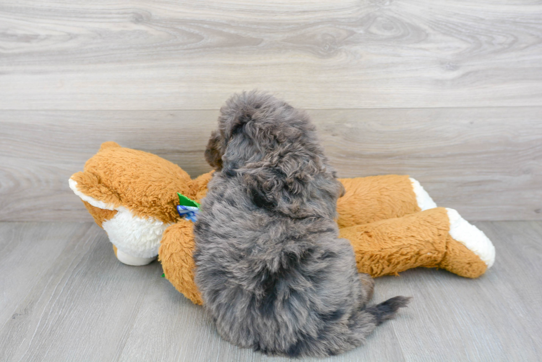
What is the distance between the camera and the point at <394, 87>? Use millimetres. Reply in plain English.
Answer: From the viewpoint of this photo, the point at <394, 87> is 657 millimetres away.
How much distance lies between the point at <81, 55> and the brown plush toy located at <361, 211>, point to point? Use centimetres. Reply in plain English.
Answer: The estimated distance from the brown plush toy located at <361, 211> to the point at <81, 55> is 41.4 centimetres.
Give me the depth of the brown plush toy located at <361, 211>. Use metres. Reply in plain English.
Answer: Looking through the camera, the brown plush toy located at <361, 211> is about 0.641 metres away.
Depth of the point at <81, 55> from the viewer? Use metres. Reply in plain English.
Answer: The z-distance from the camera to the point at <81, 55> is 0.648 metres.
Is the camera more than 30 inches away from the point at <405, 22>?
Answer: nope
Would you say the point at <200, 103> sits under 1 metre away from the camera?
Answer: yep
